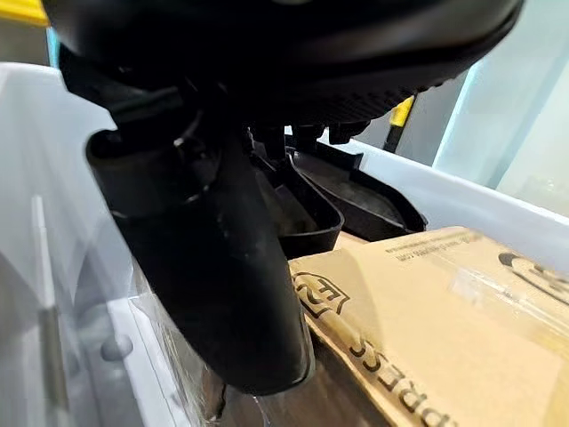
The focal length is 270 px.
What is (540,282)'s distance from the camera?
0.16 meters

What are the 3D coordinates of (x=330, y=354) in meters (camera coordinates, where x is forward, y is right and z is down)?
(0.086, 0.015, 0.044)

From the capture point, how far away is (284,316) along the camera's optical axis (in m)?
0.07

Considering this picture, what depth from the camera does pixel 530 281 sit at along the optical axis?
16.1 cm

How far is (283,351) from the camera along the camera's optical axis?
0.232 ft

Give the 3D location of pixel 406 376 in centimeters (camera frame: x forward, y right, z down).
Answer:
(7.8, 3.6, 4.6)

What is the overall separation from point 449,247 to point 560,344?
0.258ft

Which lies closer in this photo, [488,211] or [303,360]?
[303,360]

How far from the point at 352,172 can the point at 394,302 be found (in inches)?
11.39

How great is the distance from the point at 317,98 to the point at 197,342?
6.3cm

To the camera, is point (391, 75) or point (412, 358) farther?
point (412, 358)

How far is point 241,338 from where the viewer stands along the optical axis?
0.07m

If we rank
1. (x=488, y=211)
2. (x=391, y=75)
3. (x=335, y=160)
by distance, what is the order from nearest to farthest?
(x=391, y=75), (x=488, y=211), (x=335, y=160)

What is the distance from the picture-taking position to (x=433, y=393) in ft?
0.25

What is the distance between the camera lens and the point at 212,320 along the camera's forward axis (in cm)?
6.3

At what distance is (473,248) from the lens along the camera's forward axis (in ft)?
0.61

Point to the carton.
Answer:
[444,311]

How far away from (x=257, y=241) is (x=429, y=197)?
31.8cm
